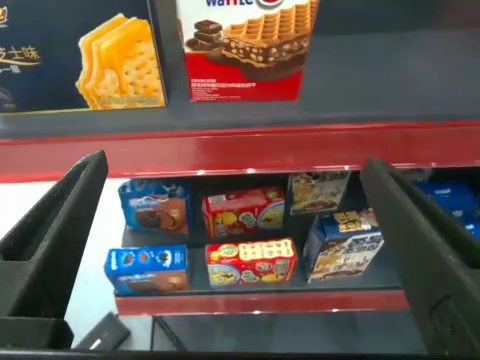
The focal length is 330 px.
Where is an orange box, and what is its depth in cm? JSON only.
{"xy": [251, 261], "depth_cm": 52.1}
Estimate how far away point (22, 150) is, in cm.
28.2
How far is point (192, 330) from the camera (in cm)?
85.8
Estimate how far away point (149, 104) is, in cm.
28.9
